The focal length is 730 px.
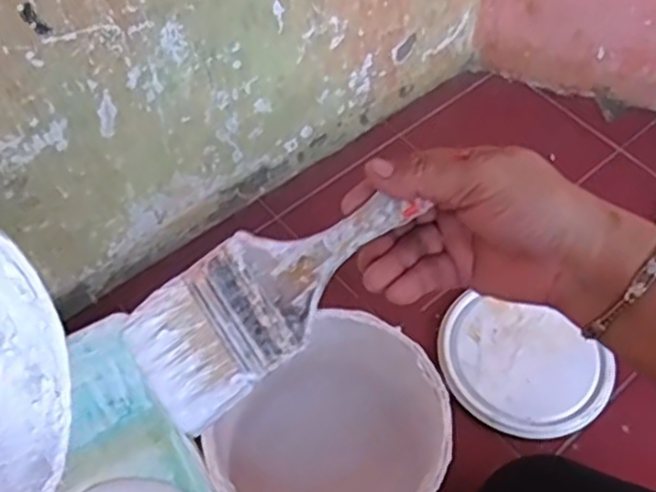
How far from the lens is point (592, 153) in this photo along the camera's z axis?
2.972ft

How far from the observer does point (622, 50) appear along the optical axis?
0.89 metres

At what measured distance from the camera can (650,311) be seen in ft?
1.12

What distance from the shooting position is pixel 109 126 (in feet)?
2.16

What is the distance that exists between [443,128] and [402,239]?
0.55 meters

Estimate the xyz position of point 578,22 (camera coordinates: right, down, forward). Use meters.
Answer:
(0.309, -0.276, 0.887)

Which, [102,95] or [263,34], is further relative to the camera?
[263,34]

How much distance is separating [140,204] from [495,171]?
478 mm

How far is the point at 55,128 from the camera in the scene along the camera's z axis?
62.4 cm

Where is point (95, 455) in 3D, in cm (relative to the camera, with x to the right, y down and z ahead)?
(-21.6, 19.6, 69.2)

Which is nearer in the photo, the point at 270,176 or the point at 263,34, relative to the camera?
the point at 263,34

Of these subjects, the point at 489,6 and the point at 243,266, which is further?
the point at 489,6

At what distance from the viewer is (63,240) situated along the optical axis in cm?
71.6

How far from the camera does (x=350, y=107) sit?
880mm

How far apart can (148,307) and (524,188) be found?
21.4 centimetres

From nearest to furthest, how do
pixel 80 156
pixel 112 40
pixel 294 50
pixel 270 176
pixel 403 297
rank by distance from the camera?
pixel 403 297 → pixel 112 40 → pixel 80 156 → pixel 294 50 → pixel 270 176

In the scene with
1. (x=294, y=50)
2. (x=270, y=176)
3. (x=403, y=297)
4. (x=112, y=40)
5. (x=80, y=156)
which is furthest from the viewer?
(x=270, y=176)

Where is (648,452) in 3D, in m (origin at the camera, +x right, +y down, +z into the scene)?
(0.305, 0.196, 0.681)

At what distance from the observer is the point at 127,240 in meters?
0.78

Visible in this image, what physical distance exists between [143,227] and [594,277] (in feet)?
1.76

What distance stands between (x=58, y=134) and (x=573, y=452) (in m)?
0.55

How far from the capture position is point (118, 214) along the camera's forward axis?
2.428ft

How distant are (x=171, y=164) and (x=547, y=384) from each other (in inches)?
17.30
